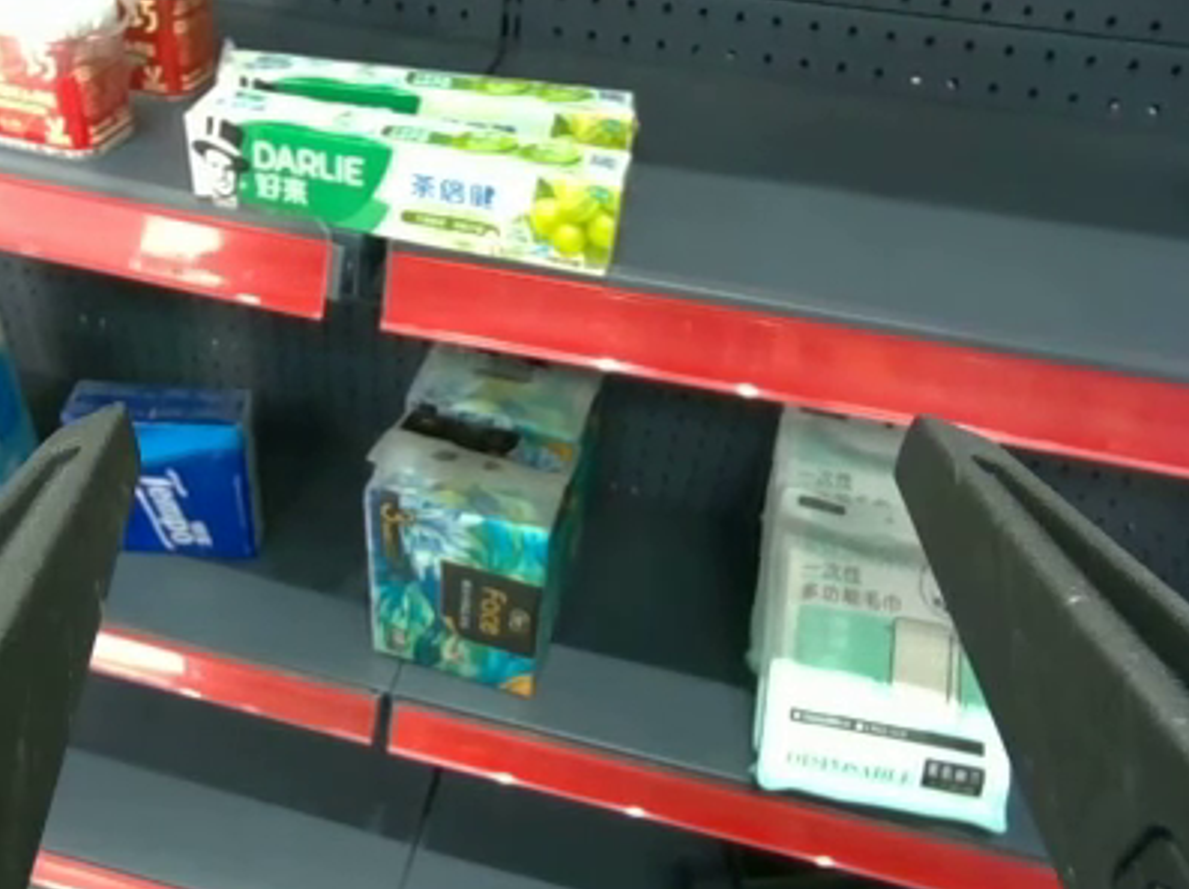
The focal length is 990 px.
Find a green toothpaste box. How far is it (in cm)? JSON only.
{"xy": [396, 175], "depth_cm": 48.2}
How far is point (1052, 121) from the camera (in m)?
0.644
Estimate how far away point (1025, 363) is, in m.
0.449
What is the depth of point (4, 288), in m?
1.006
